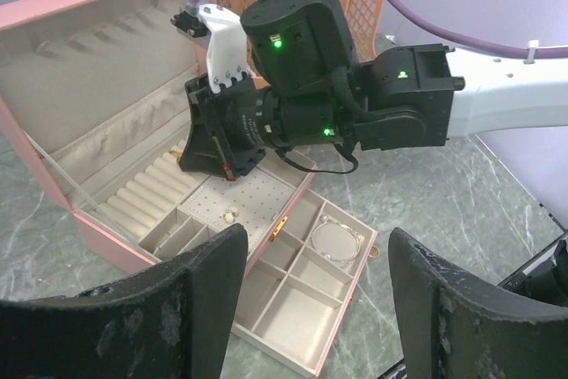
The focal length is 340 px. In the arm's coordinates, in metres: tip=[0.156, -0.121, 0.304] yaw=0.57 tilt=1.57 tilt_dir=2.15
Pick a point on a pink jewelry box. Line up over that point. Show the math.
Pink jewelry box: pixel (99, 61)
Where the gripper would land: (228, 369)
Error right in the picture ≈ -0.184 m
Error up in the picture ≈ 0.207 m
Picture right, in the arm's axes = (cos(yaw), sin(yaw)) = (cos(0.57), sin(0.57)) = (0.842, 0.540)
Picture up, in the arm's axes = (-sin(yaw), cos(yaw)) = (-0.540, 0.842)
Move = error right × picture right + error up × picture up = -0.184 × (0.842, 0.540) + 0.207 × (-0.540, 0.842) = (-0.267, 0.075) m
New position = tip + move = (0.156, -0.121) + (-0.267, 0.075) = (-0.111, -0.046) m
Length of the move = √((-0.267)² + 0.075²) = 0.277 m
Already lined up (within 0.02 m)? 0.277 ≥ 0.02, so no
